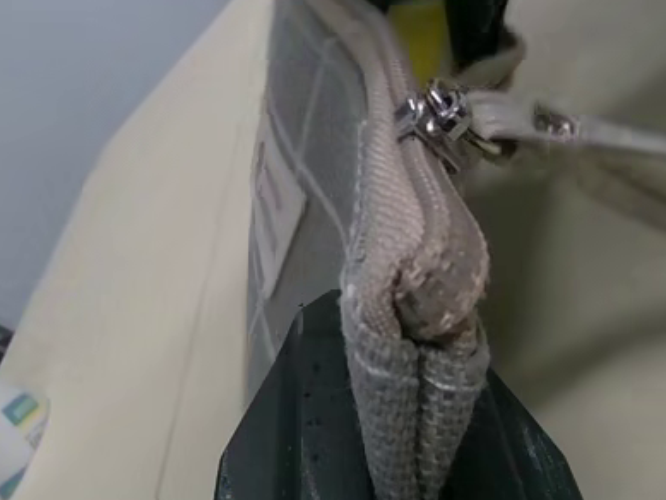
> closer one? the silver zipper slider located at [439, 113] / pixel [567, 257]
Between the silver zipper slider located at [439, 113] and pixel [567, 257], the one that comes first in depth is the silver zipper slider located at [439, 113].
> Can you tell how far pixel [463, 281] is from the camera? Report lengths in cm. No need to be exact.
From where the picture was taken, pixel [463, 281] is about 6 centimeters away.
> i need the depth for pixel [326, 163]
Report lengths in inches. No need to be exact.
In this image, the depth of pixel [326, 163] is roughly 5 inches.
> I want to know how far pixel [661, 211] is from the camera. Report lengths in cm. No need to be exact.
The z-distance from the camera to pixel [661, 211] is 15 centimeters.
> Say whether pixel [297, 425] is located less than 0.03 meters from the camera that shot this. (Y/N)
N
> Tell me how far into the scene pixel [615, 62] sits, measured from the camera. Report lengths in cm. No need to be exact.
Looking through the camera, pixel [615, 62] is about 19 centimeters away.
